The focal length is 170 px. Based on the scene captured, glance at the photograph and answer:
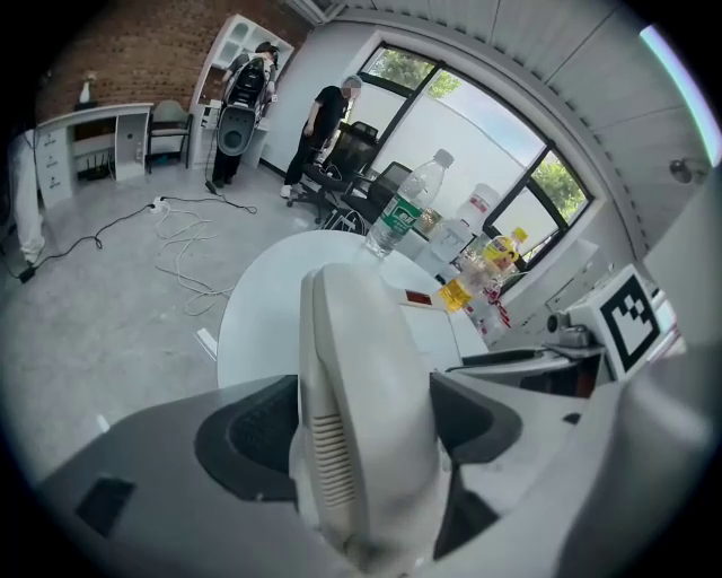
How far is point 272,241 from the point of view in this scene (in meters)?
1.204

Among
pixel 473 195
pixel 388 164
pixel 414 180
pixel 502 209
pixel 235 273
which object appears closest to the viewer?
pixel 414 180

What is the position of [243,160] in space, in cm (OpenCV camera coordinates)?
(-178.9, -192.1, 185.7)

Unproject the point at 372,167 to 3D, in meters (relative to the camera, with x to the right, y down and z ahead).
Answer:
(0.127, -1.677, 2.043)

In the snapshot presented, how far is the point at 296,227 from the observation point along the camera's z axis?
4.884ft

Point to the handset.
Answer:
[361, 408]

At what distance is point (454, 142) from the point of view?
5.127 feet

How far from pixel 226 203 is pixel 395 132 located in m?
2.149

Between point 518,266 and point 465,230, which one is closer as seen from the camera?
point 465,230

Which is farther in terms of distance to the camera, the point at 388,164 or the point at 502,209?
the point at 388,164

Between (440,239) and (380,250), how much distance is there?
167.0cm

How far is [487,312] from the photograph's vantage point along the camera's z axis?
181.1 cm

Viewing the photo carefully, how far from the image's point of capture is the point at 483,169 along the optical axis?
158.1 centimetres

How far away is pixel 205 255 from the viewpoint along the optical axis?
799 mm

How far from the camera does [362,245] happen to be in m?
0.337

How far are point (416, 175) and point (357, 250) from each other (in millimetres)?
172

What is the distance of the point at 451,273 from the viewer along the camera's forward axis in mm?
2113

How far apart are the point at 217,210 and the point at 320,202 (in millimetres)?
1089
